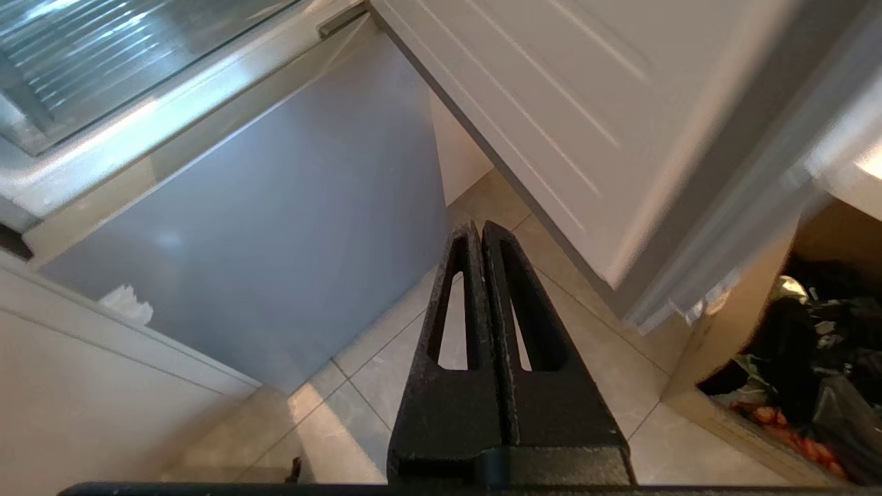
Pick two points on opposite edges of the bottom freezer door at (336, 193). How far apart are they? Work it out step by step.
Actual size ≈ 61.4 cm
Opposite edges: (162, 333), (431, 118)
Size in pixels = √((431 − 162)² + (333 − 118)²) = 344 px
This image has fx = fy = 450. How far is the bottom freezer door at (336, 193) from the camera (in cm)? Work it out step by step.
Distance = focal length × actual size / size in pixels = 450 × 61.4 / 344 = 80.3 cm
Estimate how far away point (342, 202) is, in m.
0.856
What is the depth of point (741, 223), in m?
0.271
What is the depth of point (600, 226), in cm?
35.6
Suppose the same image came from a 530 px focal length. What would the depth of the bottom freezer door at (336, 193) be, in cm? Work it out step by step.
Distance = focal length × actual size / size in pixels = 530 × 61.4 / 344 = 94.6 cm
